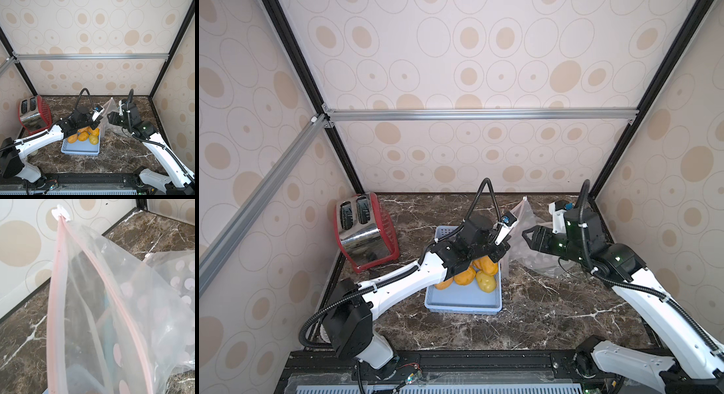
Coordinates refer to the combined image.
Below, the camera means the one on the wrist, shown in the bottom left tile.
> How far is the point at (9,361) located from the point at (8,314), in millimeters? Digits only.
144
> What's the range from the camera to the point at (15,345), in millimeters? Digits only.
477
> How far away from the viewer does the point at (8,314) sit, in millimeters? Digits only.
566
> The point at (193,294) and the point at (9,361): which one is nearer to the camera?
point at (193,294)
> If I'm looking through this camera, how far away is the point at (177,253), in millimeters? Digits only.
424
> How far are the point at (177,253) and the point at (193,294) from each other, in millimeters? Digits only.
109
